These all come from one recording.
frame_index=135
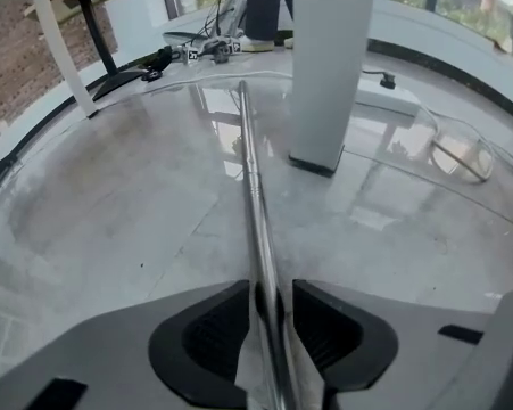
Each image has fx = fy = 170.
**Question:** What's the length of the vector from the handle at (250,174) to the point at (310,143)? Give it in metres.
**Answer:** around 0.067 meters

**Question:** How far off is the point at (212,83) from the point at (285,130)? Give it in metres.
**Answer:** around 0.324 meters

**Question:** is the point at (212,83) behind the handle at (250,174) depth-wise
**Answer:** yes

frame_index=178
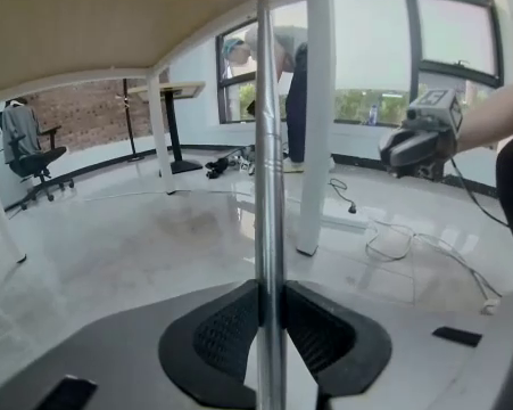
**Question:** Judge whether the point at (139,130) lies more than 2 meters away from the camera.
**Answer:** yes

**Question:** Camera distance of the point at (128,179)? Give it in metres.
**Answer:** around 1.385 meters

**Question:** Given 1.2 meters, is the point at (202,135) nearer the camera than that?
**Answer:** no

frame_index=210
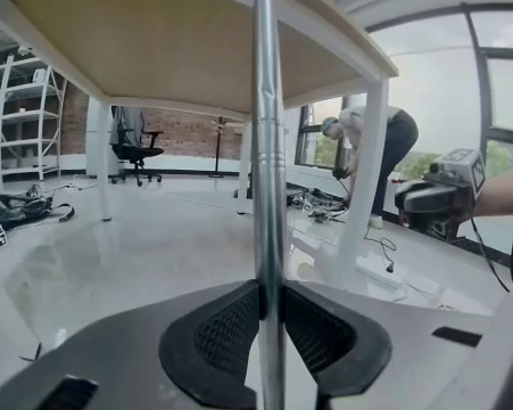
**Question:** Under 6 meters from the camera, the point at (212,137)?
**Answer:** yes

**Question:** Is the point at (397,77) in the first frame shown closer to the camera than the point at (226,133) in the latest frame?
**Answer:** yes

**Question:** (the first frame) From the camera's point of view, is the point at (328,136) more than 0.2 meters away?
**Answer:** no

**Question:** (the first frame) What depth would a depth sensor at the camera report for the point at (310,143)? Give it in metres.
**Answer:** around 0.157 meters

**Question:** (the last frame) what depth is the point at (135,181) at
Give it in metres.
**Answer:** around 2.040 meters

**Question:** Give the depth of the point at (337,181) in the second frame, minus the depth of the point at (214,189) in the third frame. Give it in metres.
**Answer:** -0.980 meters

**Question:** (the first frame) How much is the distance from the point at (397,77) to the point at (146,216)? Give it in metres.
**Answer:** around 0.772 meters

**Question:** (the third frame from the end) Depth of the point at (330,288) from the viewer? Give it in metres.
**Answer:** around 0.082 meters

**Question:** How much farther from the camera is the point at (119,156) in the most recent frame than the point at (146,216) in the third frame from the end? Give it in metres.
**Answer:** 1.587 meters

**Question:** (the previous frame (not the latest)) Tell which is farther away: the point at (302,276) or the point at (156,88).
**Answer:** the point at (156,88)

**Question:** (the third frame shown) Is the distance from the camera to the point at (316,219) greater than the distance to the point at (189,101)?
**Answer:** yes

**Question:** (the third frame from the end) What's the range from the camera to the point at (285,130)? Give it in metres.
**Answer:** around 0.227 meters

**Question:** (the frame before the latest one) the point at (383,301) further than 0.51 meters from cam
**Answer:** no

